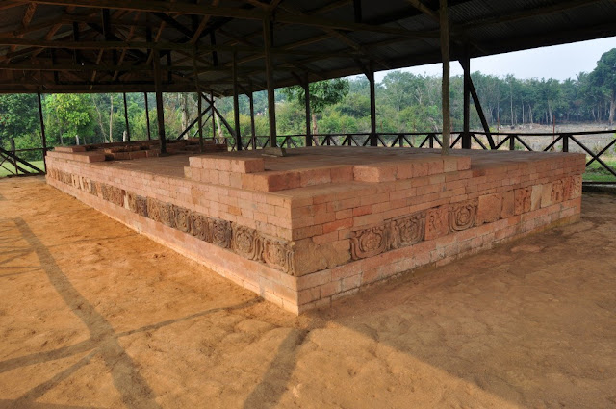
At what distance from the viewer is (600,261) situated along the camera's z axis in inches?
220

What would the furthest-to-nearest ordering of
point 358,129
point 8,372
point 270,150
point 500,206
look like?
1. point 358,129
2. point 270,150
3. point 500,206
4. point 8,372

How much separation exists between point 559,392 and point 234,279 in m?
3.61

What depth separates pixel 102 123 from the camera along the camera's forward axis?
128ft

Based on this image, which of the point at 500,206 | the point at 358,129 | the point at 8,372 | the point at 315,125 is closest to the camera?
the point at 8,372

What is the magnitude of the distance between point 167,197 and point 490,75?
5544cm

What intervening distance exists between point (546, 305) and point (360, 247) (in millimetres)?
1941

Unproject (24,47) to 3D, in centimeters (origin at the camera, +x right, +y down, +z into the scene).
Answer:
(-921, -510, 1427)

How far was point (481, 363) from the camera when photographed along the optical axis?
339 centimetres

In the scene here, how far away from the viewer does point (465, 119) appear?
11.1 metres

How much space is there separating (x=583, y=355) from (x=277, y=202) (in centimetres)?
293

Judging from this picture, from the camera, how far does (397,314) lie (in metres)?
4.35

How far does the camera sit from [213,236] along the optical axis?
5.79 m

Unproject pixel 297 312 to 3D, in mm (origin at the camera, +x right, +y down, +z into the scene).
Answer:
(-102, 1086, 4426)

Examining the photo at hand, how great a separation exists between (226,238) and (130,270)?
1761 millimetres

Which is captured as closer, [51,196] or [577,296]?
[577,296]

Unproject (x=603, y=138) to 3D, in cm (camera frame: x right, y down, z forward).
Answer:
(2248, -506, 3347)

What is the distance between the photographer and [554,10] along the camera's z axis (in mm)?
8359

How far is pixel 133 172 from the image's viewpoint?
8.04 m

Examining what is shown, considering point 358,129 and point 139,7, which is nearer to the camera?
point 139,7

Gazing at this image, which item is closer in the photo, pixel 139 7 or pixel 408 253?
pixel 408 253

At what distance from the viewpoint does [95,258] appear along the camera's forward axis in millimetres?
6871

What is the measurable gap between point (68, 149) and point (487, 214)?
43.7 ft
